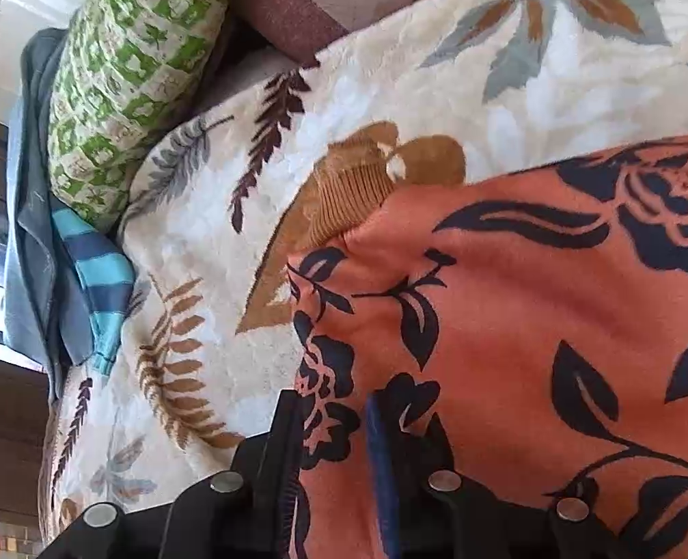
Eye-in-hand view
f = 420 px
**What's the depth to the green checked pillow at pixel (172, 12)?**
0.294 m

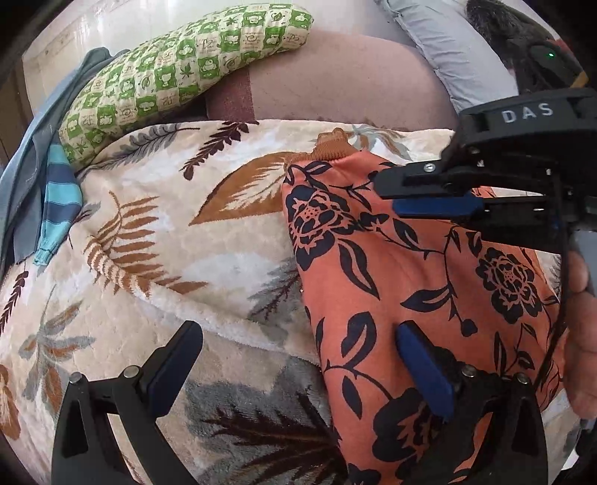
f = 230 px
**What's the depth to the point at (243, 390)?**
0.127 m

